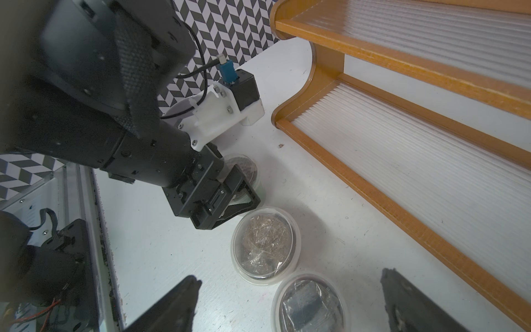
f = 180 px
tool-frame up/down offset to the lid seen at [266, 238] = Down: 2.5 inches
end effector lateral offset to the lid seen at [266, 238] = Left: 0.6 inches
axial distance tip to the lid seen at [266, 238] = 3.6 inches
